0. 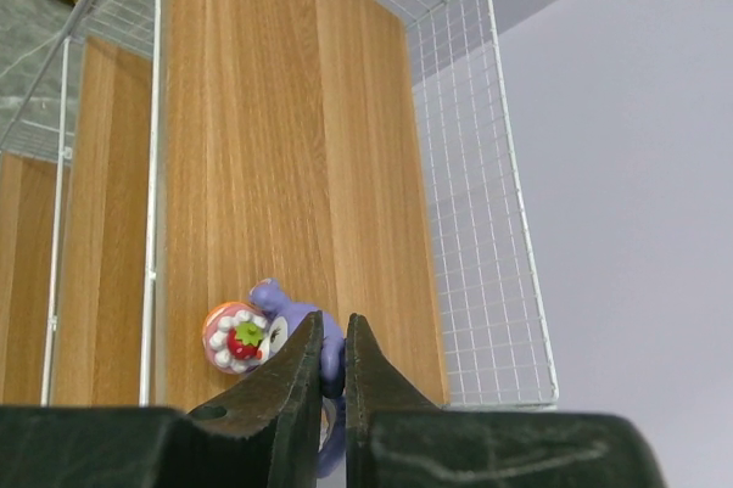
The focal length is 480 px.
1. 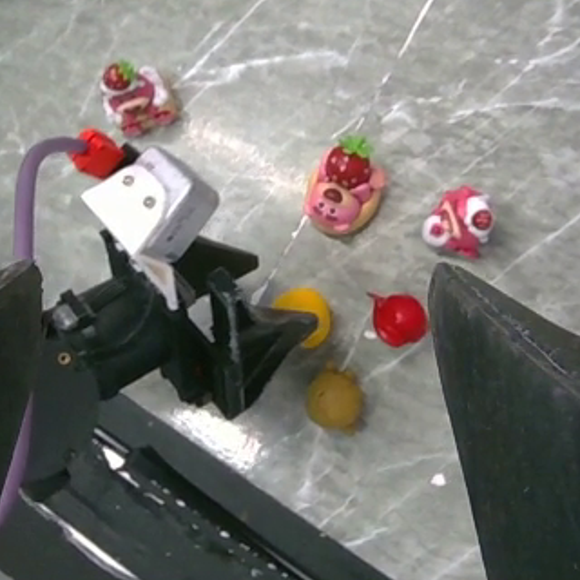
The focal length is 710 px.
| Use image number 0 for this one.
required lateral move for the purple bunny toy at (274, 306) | left |
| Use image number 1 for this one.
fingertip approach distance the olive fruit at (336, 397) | 11.3 cm |
